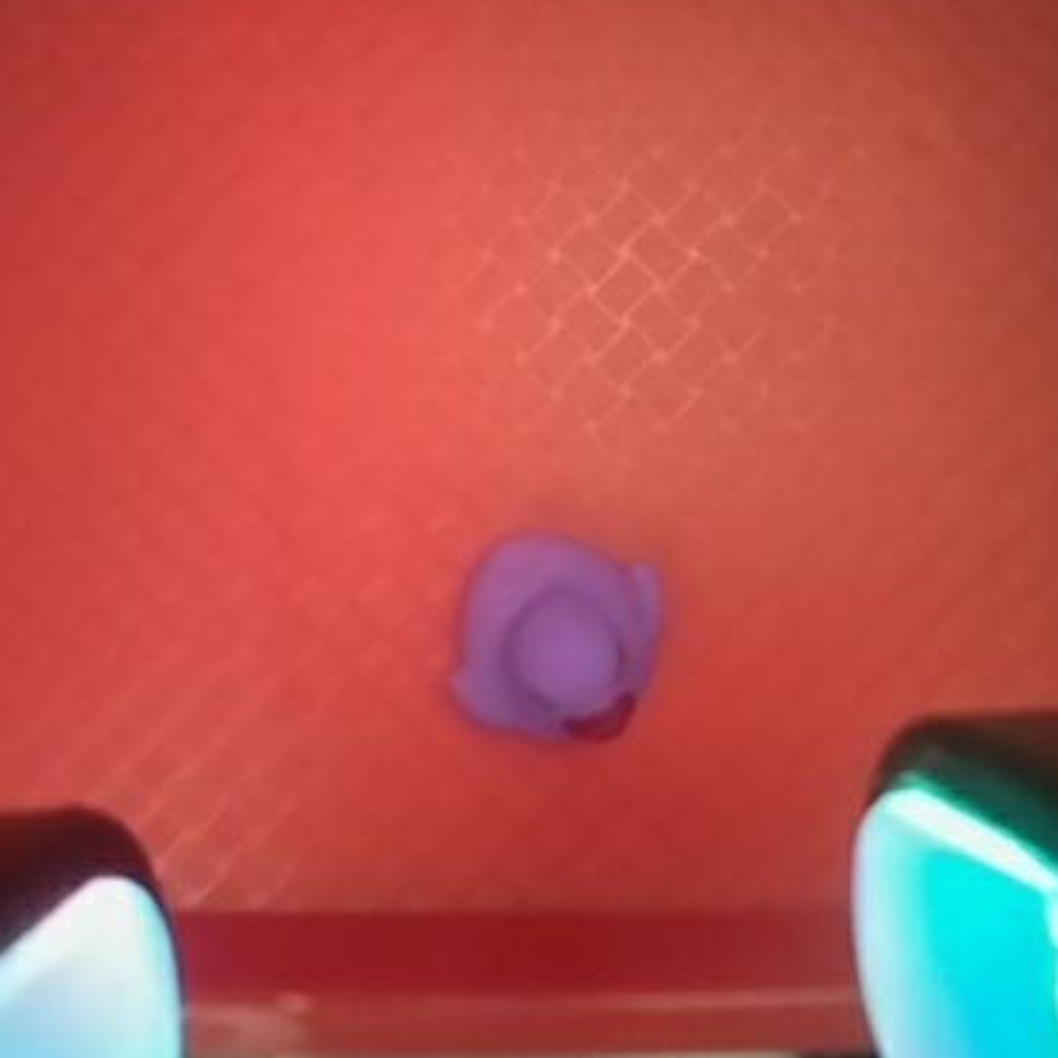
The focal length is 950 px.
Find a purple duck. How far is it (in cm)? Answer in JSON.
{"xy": [563, 623], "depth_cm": 13.4}
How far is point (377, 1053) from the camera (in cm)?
14.7
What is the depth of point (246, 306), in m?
0.158
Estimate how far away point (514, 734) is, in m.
0.159
